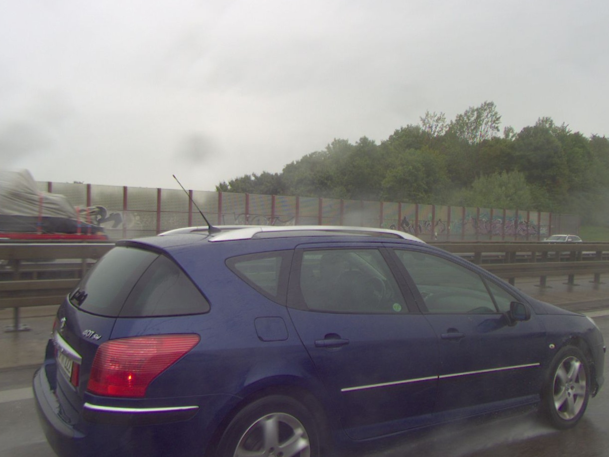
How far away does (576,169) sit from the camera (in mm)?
74354

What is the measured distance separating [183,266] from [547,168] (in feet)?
250

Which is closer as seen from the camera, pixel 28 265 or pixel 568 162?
pixel 28 265

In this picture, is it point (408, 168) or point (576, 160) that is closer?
point (408, 168)

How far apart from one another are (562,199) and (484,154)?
11654 millimetres

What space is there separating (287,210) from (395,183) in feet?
76.0

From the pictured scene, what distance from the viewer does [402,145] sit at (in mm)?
80920

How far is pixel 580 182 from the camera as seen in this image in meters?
73.2

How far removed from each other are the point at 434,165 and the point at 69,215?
56465 mm

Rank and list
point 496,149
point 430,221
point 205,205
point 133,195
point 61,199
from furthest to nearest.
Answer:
point 496,149 → point 430,221 → point 205,205 → point 133,195 → point 61,199

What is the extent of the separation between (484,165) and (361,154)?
18.3 metres

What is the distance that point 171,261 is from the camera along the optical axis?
93.1 inches

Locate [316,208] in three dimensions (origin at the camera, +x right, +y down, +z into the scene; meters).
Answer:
(0.83, -1.36, 35.38)

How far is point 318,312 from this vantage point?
2.68 m

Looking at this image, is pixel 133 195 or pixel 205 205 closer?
pixel 133 195

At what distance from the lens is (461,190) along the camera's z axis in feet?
213

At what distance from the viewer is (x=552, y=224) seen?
175 feet

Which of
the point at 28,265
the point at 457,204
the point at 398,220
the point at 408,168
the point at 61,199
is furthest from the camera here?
the point at 457,204

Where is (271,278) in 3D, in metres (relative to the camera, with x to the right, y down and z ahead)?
(-0.19, 0.26, 2.71)

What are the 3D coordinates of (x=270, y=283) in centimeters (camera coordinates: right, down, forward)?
(-18, 28, 262)

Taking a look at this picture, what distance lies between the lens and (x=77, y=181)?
14.2 meters

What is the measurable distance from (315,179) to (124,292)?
5847cm

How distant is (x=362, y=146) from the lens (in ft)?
224
